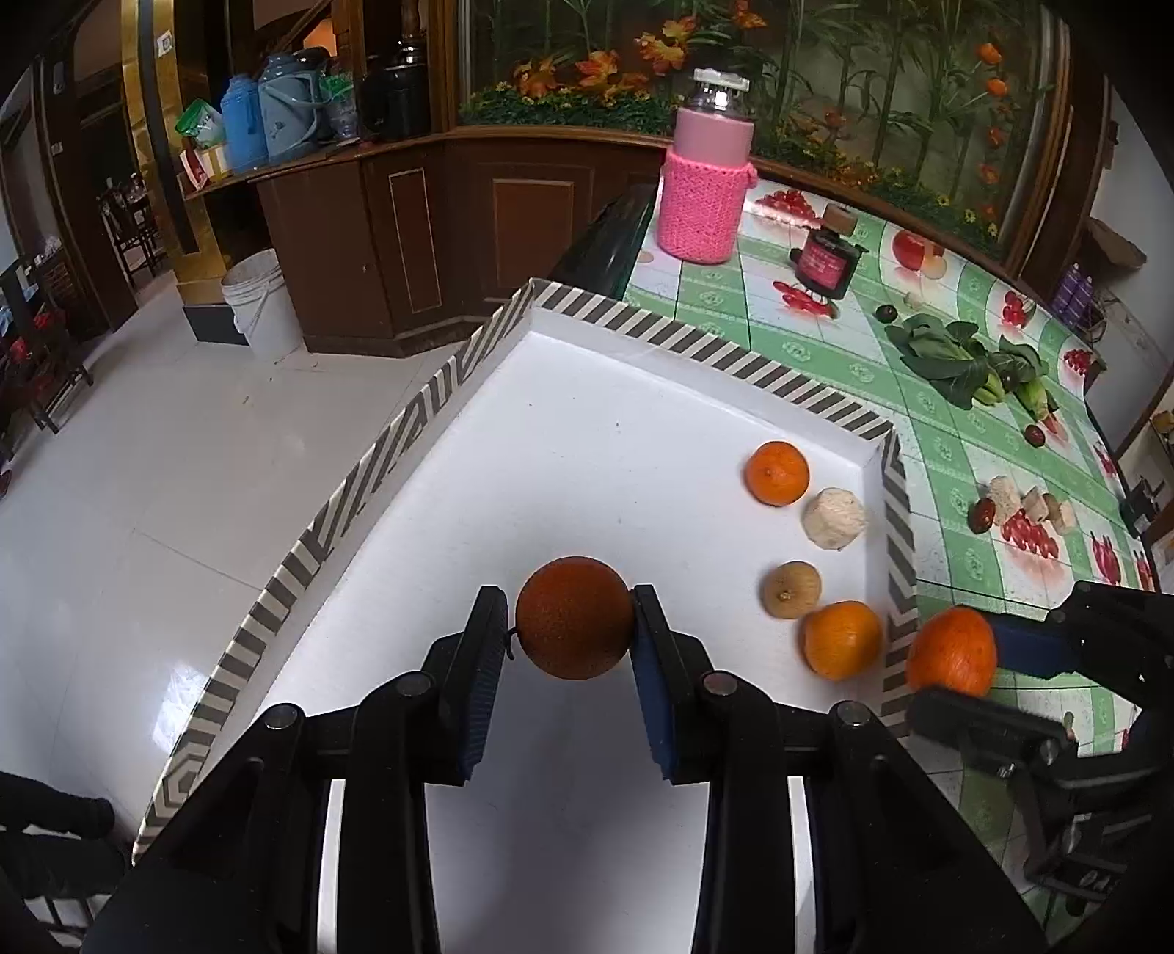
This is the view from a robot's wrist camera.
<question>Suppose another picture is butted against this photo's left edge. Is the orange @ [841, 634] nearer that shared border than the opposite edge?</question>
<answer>no</answer>
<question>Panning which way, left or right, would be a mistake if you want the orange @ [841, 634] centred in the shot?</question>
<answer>left</answer>
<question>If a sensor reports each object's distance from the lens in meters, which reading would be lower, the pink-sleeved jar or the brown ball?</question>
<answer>the brown ball</answer>
